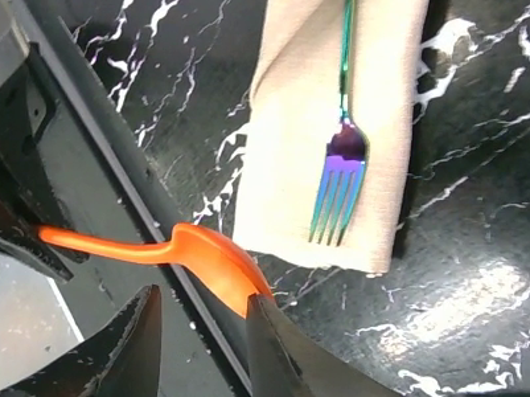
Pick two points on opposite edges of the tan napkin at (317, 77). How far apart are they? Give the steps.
Actual size: about 8.0 cm
Edge pixels: (257, 69), (412, 92)
Size in pixels = sqrt((412 - 257)^2 + (92 - 69)^2) = 157 px
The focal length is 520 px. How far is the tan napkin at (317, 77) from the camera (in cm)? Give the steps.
Depth = focal length * actual size / size in pixels = 520 * 8.0 / 157 = 26.5 cm
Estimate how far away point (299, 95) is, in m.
0.271
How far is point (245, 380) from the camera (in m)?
0.361
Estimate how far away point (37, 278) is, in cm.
48.8
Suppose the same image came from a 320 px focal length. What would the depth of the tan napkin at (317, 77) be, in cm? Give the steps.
Depth = focal length * actual size / size in pixels = 320 * 8.0 / 157 = 16.3 cm
